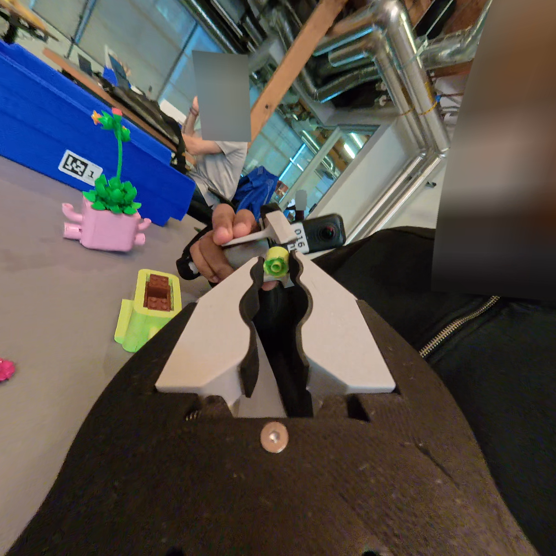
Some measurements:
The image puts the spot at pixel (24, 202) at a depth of 244 millimetres.
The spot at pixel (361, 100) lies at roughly 3351 millimetres from the camera.
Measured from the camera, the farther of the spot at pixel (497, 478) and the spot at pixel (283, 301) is the spot at pixel (283, 301).
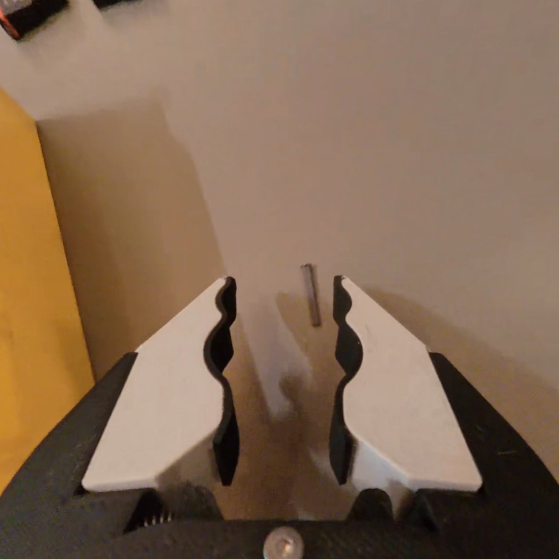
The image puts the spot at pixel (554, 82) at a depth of 183 millimetres.
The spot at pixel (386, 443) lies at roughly 65 millimetres from the camera.
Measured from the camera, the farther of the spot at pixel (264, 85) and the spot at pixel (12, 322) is the spot at pixel (264, 85).
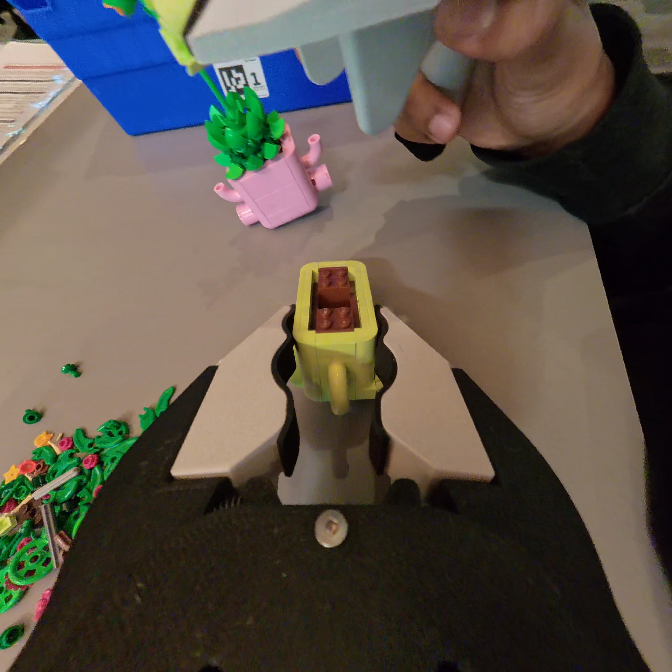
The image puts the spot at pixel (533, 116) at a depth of 143 millimetres.
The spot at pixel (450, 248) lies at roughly 198 millimetres from the camera.
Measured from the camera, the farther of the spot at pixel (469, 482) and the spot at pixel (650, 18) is the spot at pixel (650, 18).
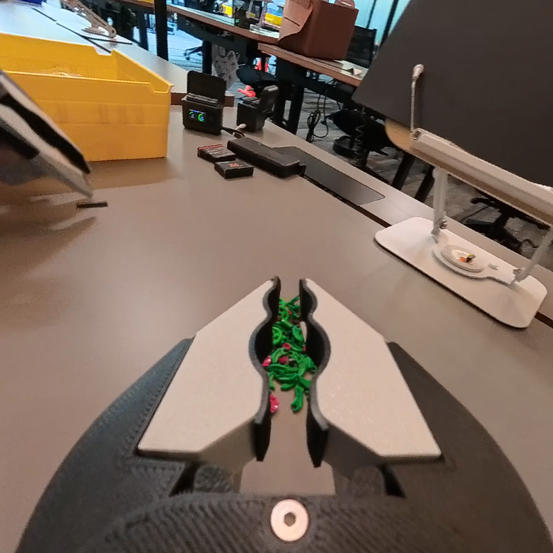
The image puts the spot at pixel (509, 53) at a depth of 324 millimetres.
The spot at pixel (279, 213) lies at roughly 461 millimetres from the camera.
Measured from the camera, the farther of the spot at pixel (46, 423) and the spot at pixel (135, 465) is the spot at pixel (46, 423).
